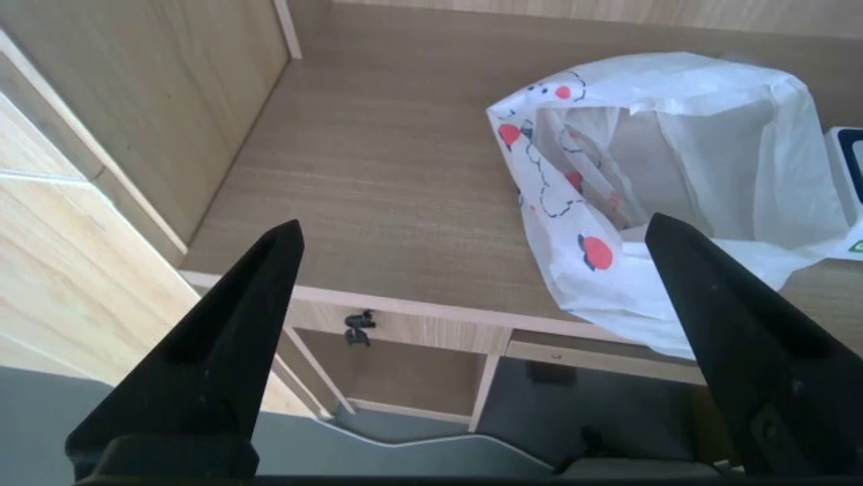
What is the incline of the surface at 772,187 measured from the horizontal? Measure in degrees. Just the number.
64
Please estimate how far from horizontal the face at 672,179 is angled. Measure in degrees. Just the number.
8
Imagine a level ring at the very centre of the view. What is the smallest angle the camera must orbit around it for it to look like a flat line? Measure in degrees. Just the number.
56
